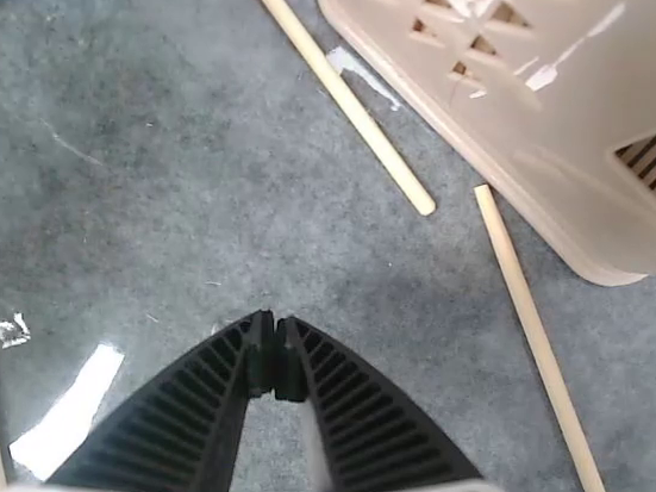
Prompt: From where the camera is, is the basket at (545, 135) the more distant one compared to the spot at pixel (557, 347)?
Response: No.

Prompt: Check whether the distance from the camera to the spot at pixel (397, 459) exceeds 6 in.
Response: No.

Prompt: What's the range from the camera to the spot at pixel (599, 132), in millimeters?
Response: 115

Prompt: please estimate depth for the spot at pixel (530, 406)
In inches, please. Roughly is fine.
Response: 7

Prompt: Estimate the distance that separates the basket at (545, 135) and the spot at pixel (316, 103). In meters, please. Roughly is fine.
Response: 0.07

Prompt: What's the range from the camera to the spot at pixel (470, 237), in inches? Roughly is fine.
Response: 7

